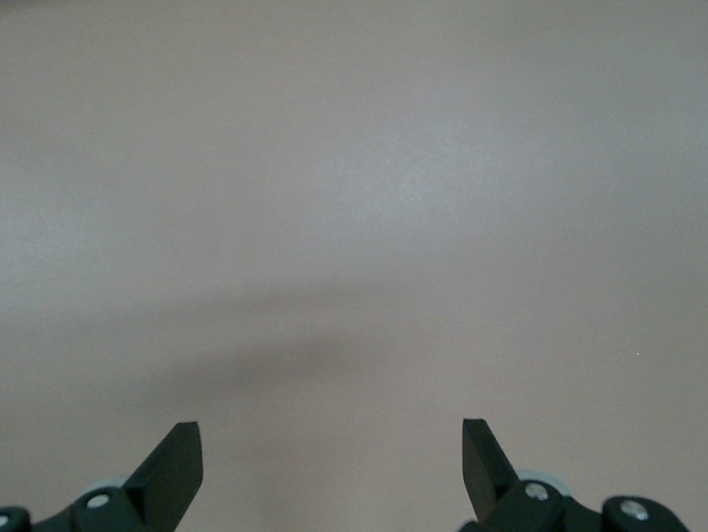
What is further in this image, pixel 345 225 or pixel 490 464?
pixel 345 225

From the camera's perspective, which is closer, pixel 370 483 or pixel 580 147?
pixel 580 147

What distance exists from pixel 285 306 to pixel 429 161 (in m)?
0.283

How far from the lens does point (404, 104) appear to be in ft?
1.966

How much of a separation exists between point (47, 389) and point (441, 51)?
0.730 m

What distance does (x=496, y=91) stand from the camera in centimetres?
59.6

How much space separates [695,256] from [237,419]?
0.691 m

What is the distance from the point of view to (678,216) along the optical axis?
60.6cm

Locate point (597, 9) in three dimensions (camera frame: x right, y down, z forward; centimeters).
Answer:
(32.7, -34.4, 58.5)

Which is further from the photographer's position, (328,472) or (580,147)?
(328,472)

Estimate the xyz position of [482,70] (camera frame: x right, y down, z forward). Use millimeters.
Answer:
(174, -264, 593)

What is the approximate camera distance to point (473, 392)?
63.2 cm

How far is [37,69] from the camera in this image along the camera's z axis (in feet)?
1.975

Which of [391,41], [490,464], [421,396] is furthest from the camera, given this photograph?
[421,396]

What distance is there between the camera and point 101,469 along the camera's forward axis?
2.128 ft

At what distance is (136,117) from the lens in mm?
605

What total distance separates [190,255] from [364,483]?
41.3cm

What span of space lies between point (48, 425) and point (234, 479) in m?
0.280

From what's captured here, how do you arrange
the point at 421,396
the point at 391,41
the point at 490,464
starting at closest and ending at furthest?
the point at 490,464, the point at 391,41, the point at 421,396

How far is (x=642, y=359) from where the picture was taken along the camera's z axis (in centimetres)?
62.4

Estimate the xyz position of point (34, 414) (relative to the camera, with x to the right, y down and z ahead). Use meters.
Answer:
(-0.461, 0.215, 0.643)

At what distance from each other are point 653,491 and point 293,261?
626 millimetres

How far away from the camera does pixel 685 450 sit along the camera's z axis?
0.635m
